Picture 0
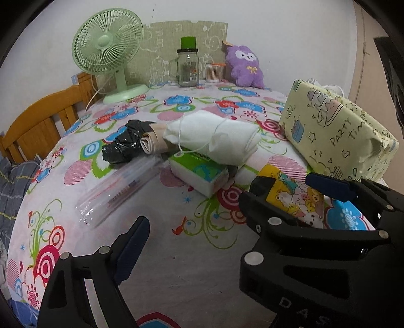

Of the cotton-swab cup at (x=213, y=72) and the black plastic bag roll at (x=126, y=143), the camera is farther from the cotton-swab cup.
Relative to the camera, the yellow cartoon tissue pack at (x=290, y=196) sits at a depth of 4 inches.
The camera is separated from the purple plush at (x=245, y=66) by 18 inches.
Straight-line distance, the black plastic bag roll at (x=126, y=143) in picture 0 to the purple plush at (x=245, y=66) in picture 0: 21 inches.
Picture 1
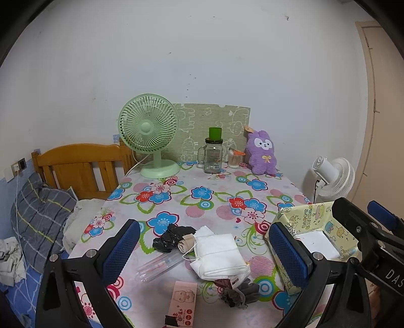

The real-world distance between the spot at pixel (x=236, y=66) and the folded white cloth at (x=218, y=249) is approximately 29 inches.
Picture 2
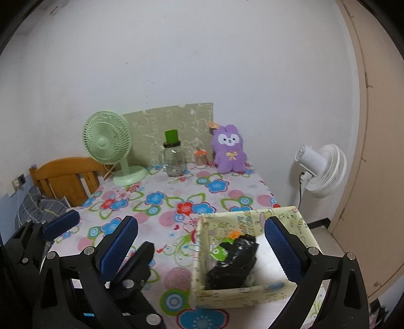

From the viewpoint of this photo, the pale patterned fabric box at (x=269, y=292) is 6 inches away.
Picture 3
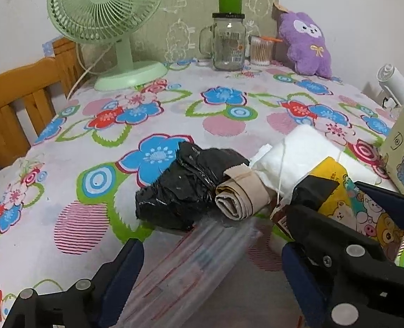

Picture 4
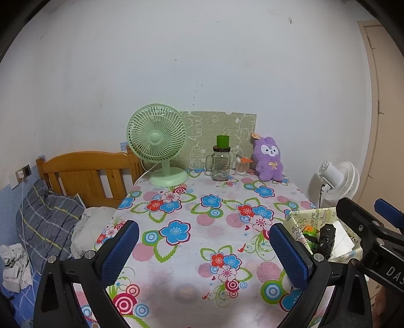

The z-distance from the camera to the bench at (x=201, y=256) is 12 inches.
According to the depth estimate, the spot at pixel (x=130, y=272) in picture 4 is 10 inches from the camera.
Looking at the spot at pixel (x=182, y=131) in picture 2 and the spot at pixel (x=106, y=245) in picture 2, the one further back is the spot at pixel (x=182, y=131) in picture 2.
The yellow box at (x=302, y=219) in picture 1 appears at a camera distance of 12 inches.
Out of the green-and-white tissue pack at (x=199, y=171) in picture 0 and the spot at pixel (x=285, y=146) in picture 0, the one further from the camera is the spot at pixel (x=285, y=146) in picture 0.
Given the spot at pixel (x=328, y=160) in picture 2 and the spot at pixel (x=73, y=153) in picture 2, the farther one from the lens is the spot at pixel (x=73, y=153) in picture 2.
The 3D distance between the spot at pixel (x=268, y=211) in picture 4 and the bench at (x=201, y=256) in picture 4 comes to 10 inches.
